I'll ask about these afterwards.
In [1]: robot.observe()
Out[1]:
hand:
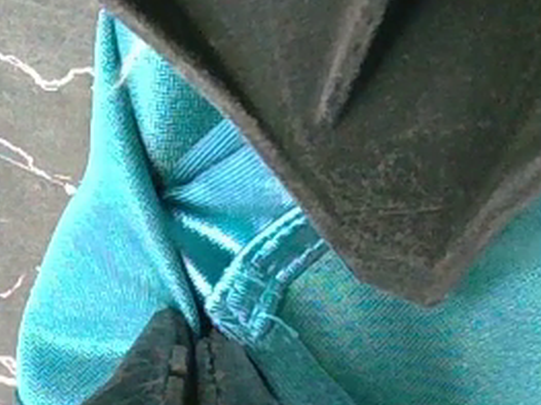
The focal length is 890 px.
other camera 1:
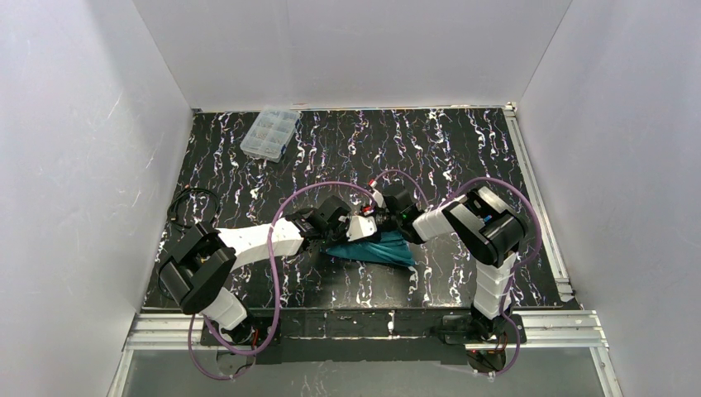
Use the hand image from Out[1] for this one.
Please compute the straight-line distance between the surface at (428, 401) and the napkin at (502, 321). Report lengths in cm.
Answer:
That's roughly 2 centimetres.
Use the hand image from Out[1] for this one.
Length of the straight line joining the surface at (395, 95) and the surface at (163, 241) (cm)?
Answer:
6 centimetres
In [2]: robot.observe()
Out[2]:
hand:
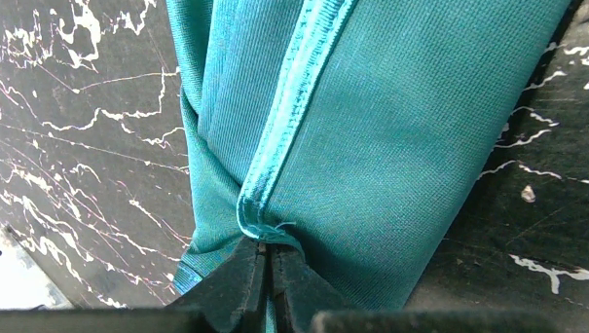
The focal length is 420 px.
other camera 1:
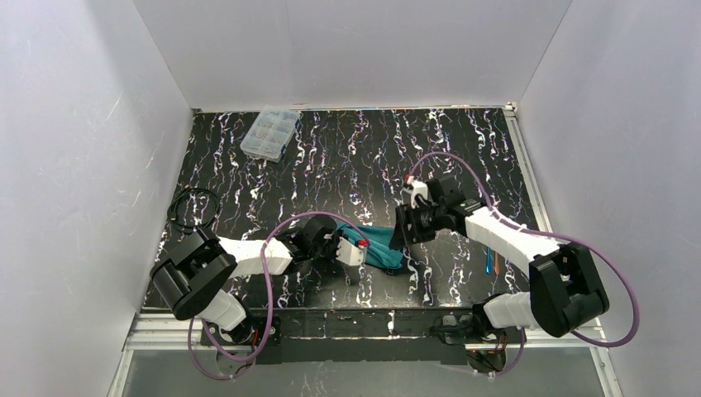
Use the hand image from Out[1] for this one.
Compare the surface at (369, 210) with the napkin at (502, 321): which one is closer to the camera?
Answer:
That's the surface at (369, 210).
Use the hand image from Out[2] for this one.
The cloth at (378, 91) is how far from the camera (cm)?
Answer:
That's 10 centimetres.
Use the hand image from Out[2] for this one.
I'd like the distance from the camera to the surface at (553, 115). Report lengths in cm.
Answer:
It's roughly 9 centimetres from the lens.
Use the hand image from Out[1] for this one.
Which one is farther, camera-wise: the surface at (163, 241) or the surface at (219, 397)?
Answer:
My answer is the surface at (163, 241).
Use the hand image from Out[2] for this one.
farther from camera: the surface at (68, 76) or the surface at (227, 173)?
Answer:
That would be the surface at (68, 76).
